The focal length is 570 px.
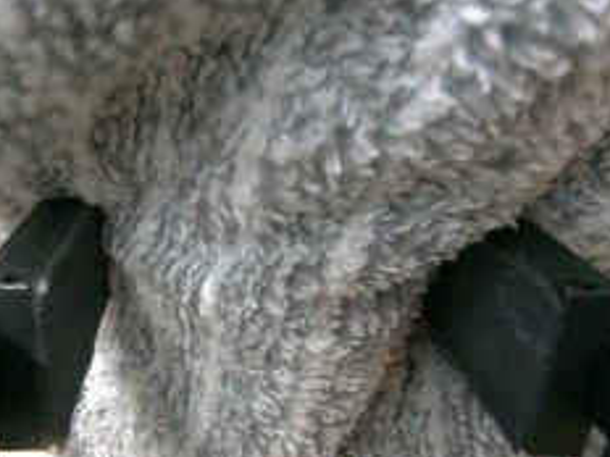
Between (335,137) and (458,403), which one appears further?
(458,403)

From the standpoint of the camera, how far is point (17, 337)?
0.218 ft

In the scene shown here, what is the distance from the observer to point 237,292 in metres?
0.078

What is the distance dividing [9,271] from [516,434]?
6.8cm

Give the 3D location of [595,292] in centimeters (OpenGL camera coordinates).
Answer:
(3.3, -0.7, -7.3)

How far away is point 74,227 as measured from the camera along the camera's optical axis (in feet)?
0.251

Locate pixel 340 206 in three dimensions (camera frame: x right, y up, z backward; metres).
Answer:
(0.004, 0.003, -0.073)

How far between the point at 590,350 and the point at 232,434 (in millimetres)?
51

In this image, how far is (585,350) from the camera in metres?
0.076

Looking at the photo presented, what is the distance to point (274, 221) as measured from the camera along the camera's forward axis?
0.074 metres

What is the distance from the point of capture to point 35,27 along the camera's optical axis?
5.8cm

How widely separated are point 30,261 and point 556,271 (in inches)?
2.59

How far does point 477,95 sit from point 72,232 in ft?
0.175

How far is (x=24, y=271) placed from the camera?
2.63 inches

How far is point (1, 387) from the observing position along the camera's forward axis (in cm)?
6.8

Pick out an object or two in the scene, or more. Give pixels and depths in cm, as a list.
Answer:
- towel [245,214]: 7.4 cm

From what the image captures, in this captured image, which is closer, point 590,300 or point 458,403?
point 590,300
